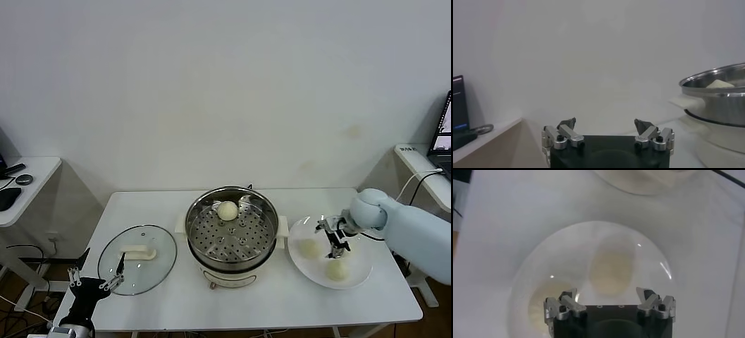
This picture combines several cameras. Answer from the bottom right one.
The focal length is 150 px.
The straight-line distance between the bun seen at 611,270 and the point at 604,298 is 2.2 in.
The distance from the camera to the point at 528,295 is 10.0 in.
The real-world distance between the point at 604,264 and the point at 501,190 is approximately 8.6 in.
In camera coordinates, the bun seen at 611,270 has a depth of 11.5 in.
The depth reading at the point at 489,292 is 9.7 in.
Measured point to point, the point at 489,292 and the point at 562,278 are 4.7 in apart.
